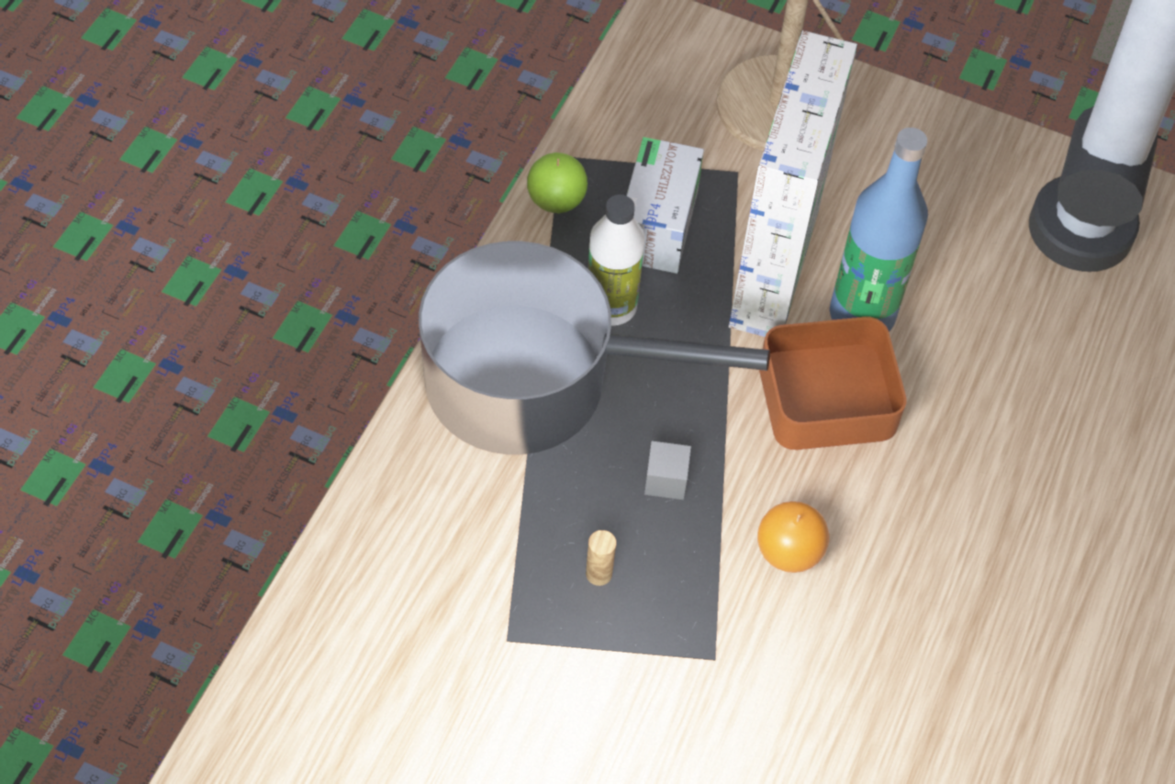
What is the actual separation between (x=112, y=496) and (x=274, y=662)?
912mm

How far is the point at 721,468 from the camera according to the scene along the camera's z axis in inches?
81.97

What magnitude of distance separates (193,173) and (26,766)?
995mm

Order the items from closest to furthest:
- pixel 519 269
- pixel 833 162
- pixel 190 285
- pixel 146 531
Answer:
1. pixel 519 269
2. pixel 833 162
3. pixel 146 531
4. pixel 190 285

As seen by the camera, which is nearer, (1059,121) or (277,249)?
(277,249)

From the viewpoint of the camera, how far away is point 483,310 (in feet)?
7.129

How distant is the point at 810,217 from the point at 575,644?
49.7 cm

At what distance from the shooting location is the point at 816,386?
2.143 m

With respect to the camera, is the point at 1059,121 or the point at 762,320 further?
the point at 1059,121

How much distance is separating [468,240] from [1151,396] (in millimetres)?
1217

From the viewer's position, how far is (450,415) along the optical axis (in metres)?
2.059

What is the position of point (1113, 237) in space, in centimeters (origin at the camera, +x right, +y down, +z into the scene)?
(59.9, -17.6, 223.1)

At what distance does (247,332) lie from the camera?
9.611 ft

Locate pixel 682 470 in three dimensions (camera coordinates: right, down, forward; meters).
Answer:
(0.098, 0.081, 2.031)

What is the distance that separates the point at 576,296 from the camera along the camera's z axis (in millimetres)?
2122

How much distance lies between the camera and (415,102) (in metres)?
3.185

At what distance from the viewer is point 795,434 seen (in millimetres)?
2074
